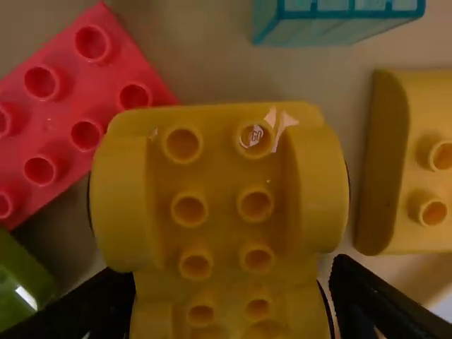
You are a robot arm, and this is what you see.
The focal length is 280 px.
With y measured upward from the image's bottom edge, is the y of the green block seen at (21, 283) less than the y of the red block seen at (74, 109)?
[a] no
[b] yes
[b]
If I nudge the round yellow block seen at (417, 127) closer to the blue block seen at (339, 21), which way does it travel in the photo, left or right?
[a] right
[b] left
[b]
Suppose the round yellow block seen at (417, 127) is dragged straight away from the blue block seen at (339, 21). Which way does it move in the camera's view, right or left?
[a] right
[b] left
[a]
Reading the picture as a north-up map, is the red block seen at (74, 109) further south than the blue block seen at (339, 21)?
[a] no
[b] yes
[b]
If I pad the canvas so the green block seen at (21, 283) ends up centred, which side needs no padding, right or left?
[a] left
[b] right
[b]
